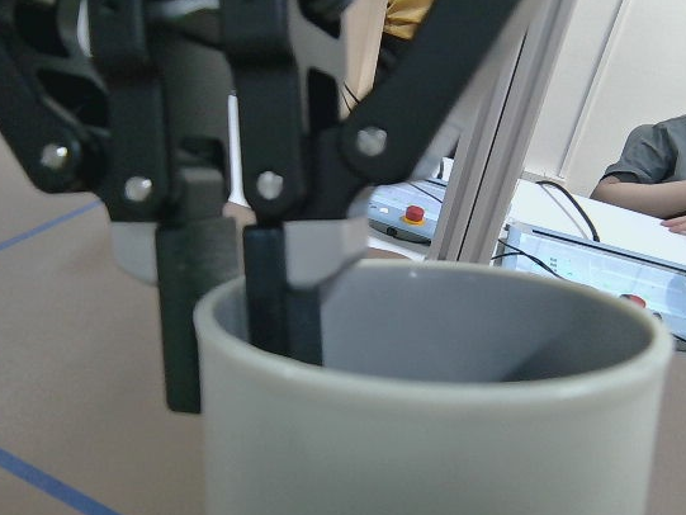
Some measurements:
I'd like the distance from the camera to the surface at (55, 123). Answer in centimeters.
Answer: 11.1 cm
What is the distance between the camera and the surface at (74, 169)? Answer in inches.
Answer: 4.4 in
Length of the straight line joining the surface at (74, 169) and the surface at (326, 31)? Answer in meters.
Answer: 0.054 m
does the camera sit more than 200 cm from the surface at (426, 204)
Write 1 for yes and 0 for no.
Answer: 0
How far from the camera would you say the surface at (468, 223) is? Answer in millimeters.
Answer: 583 mm
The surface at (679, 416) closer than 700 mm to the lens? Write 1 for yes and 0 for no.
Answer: 1
